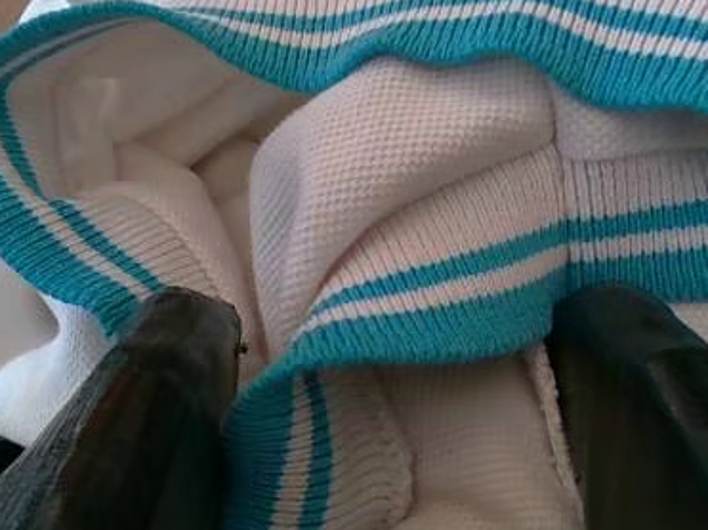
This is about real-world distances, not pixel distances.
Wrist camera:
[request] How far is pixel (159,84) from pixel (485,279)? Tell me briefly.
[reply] Estimated: 0.056 m.
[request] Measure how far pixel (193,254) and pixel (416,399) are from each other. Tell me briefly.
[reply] I'd say 0.036 m.
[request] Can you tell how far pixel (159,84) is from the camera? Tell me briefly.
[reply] Somewhere near 0.112 m.
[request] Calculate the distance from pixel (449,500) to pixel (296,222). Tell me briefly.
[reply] It comes to 0.038 m.
